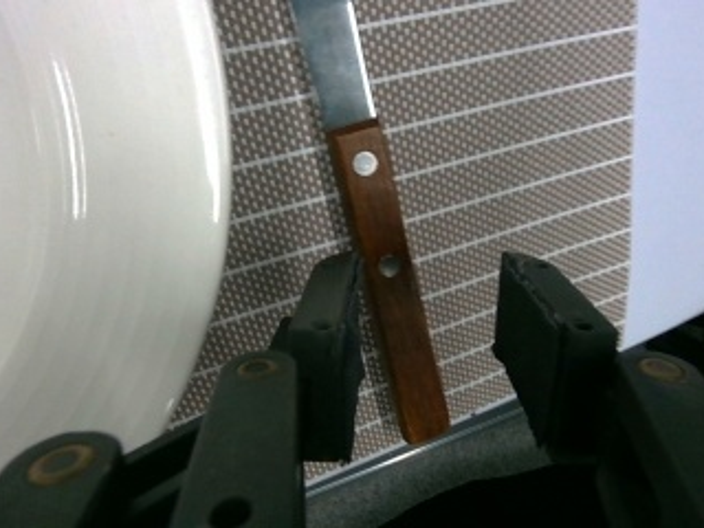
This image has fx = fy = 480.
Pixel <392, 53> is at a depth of 4.7 in.
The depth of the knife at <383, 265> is 4.9 in.
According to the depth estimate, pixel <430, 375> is 5.5 in from the camera.
